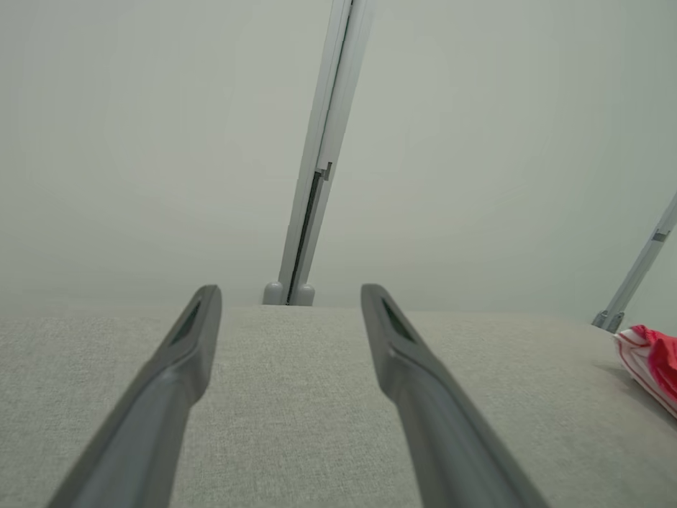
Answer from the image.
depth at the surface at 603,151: 0.874m
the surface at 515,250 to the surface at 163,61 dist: 0.842m
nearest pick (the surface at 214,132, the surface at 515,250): the surface at 214,132
